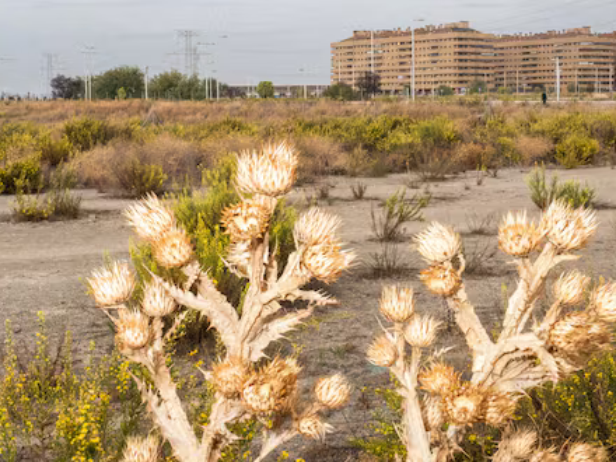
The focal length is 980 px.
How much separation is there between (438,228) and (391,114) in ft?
112

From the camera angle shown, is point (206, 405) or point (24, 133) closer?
point (206, 405)

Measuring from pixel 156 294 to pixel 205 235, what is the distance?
5.30 meters

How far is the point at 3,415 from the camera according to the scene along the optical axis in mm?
3445

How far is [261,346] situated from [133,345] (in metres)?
0.21

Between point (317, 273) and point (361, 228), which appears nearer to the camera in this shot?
point (317, 273)

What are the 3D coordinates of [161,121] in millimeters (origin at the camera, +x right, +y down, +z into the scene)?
(-5206, -3928, 35334)

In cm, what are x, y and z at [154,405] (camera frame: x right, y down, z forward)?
(-25, 29, 166)

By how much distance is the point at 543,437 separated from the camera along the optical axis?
11.5 ft

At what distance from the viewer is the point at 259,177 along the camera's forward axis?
160 centimetres

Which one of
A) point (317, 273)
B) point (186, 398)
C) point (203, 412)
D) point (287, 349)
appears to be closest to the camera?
point (317, 273)

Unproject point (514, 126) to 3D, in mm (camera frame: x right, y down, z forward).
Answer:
(5637, -2846, 26550)

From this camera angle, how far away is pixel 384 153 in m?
22.4

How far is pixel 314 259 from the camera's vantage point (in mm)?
1603

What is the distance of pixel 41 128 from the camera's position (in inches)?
1042

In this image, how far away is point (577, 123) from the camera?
26.0 meters

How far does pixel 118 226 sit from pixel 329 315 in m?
6.09

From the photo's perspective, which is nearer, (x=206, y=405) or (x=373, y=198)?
(x=206, y=405)

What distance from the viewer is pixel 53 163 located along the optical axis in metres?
20.1

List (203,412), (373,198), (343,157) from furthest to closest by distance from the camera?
(343,157) > (373,198) > (203,412)

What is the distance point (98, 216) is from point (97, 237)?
195cm

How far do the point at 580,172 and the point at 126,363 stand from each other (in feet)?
55.9

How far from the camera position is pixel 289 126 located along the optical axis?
77.6ft
